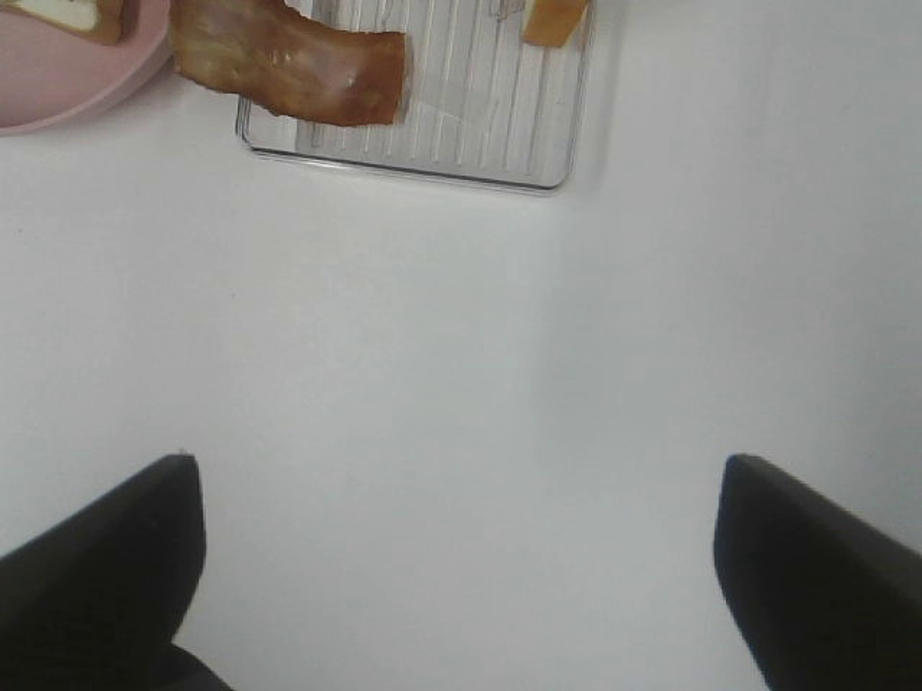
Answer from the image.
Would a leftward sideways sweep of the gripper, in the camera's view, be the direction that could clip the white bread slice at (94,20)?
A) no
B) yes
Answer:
B
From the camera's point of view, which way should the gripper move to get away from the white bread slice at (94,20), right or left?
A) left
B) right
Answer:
B
